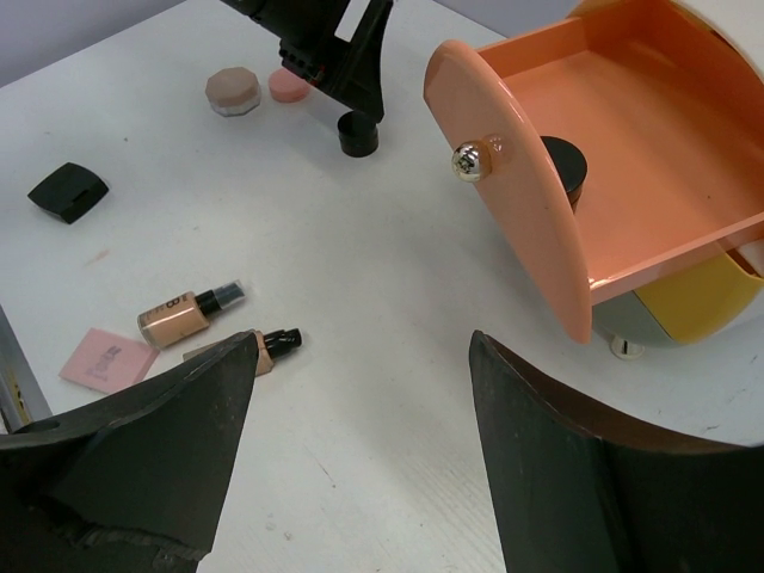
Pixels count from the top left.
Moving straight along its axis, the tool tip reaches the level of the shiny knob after 5 in.
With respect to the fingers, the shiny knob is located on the right.
